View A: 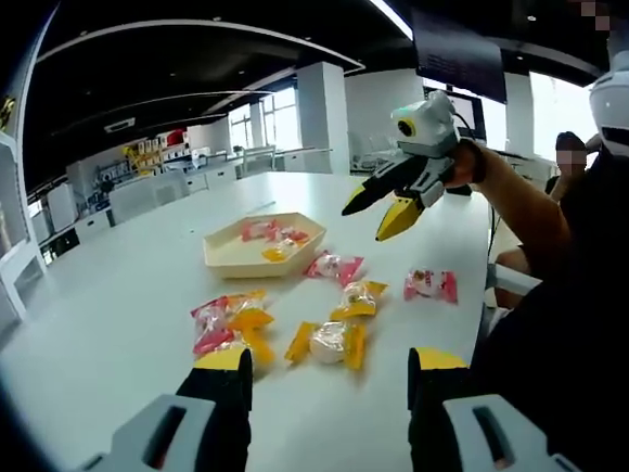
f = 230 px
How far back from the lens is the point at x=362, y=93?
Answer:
4153 millimeters
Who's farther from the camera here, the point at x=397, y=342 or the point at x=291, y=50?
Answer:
The point at x=291, y=50
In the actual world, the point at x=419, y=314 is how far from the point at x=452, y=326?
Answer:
41 millimeters
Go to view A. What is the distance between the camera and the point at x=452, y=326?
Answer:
191 millimeters
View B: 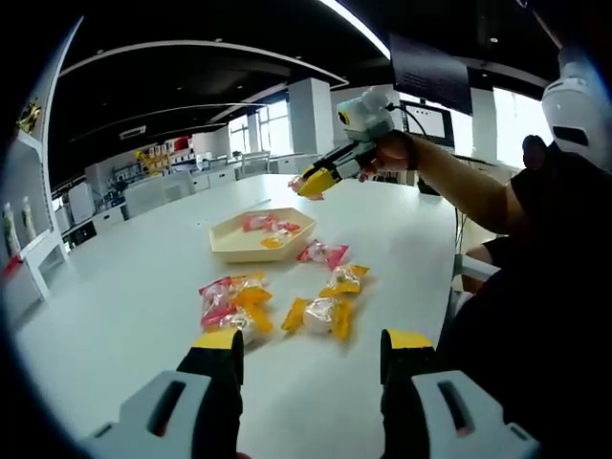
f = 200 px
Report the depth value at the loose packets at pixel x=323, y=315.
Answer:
184 millimeters
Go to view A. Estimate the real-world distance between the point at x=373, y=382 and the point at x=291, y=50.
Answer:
4413 millimeters
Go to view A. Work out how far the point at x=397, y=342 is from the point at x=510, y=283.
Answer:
357 millimeters
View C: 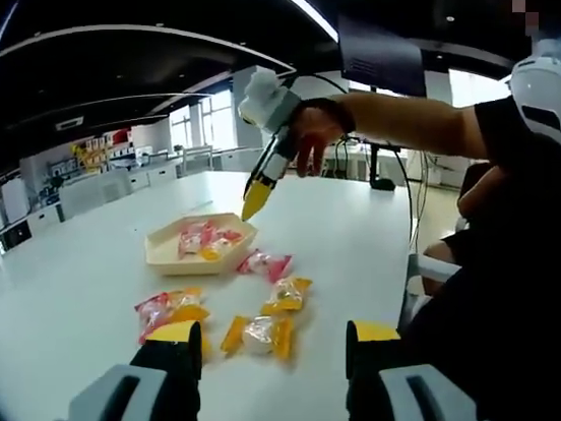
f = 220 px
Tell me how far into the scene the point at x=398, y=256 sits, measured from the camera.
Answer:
309 millimeters
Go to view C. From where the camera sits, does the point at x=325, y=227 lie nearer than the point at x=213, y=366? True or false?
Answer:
False
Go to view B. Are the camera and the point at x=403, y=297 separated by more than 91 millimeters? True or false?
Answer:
True
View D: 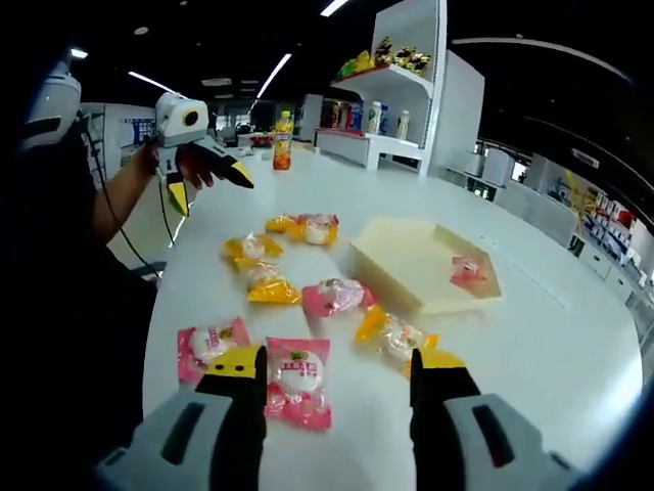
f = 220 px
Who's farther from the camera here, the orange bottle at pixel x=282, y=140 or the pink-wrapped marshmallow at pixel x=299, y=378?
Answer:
The orange bottle
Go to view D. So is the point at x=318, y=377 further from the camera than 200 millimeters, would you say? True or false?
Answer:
False
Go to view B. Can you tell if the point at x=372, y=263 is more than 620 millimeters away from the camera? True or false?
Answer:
False
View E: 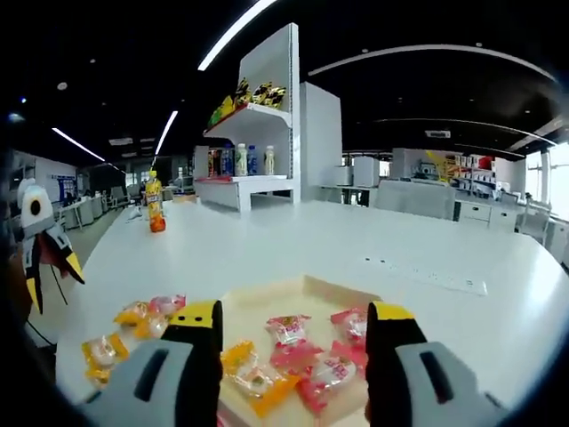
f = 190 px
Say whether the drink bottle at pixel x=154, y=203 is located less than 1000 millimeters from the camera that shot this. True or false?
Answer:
True
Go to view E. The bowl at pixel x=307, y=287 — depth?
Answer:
250 millimeters
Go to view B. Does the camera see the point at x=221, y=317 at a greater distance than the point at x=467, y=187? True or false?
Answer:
False
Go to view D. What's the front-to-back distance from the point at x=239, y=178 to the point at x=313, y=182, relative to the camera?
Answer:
325 millimeters
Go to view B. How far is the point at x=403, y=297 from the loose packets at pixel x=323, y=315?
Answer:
107 millimeters
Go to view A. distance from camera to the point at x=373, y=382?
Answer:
154 millimeters
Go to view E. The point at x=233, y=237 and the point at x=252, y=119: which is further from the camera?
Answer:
The point at x=252, y=119
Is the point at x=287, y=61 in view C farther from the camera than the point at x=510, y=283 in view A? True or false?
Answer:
True
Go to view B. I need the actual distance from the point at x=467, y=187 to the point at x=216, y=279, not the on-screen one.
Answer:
441 millimeters
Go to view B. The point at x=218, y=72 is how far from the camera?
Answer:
2532 millimeters
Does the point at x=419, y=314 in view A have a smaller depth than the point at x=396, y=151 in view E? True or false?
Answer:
True
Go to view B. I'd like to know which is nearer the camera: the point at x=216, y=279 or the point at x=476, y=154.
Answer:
The point at x=216, y=279
